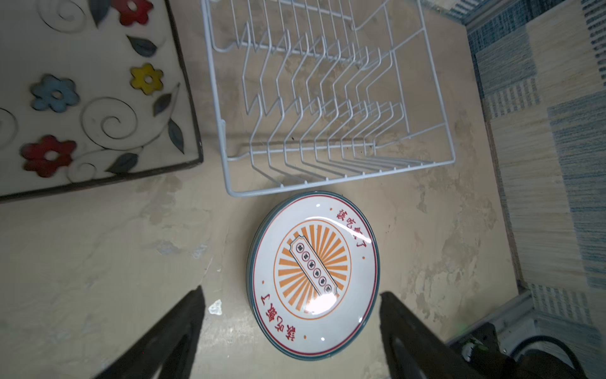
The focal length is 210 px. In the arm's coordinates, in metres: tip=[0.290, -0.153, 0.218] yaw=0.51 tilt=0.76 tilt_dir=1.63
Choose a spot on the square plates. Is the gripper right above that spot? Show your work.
Square plates: at (98, 108)
Going straight down, the gripper lands at: (228, 256)
Offset right in the picture: about -0.141 m
Offset up in the picture: about 0.145 m
Picture right, in the arm's axes = (cos(yaw), sin(yaw)) = (cos(0.51), sin(0.51)) = (0.873, 0.488)
Picture up, in the arm's axes = (-sin(yaw), cos(yaw)) = (-0.488, 0.873)
Move = offset right * picture right + offset up * picture up = -0.141 * (0.873, 0.488) + 0.145 * (-0.488, 0.873) = (-0.194, 0.058) m
Target = tip + move = (0.290, -0.153) + (-0.194, 0.058) = (0.096, -0.095) m
Distance to move = sqrt((-0.194)^2 + 0.058^2) = 0.202 m
Lined up (within 0.02 m)? 0.202 >= 0.02, so no
